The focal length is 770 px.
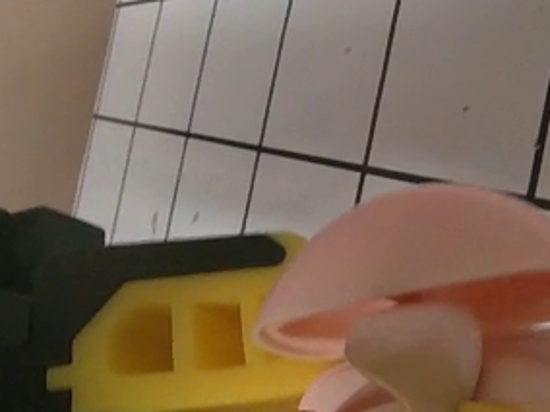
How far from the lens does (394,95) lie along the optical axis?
0.338 meters

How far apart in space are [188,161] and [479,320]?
1.402ft

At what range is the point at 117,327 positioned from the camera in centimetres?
12.2

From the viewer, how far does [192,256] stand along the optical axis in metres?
0.124

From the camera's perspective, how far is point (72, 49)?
746 millimetres

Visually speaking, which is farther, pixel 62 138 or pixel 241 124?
pixel 62 138

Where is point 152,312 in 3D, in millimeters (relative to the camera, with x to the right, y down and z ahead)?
(-19, 16, 124)

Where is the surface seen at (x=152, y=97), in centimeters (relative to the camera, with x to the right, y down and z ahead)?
(-9.1, -8.2, 58.8)

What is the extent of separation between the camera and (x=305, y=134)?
397 millimetres

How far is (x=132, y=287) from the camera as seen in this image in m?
0.124

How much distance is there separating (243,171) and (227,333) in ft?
1.079

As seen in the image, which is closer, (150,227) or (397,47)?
(397,47)

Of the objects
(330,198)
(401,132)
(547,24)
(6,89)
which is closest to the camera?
(547,24)

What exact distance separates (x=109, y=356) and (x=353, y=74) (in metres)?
0.270

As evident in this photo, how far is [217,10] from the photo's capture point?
510mm

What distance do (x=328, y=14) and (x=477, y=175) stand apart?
148mm

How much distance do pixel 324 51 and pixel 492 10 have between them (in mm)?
118

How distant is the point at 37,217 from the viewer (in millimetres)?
159

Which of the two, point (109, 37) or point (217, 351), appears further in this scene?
point (109, 37)

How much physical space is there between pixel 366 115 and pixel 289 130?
0.217ft

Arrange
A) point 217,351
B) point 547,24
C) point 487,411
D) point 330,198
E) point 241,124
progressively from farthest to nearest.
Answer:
1. point 241,124
2. point 330,198
3. point 547,24
4. point 217,351
5. point 487,411

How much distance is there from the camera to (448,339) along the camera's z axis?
9.2 centimetres

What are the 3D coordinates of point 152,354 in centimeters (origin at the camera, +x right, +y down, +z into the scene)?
(-1.9, 2.3, 12.5)
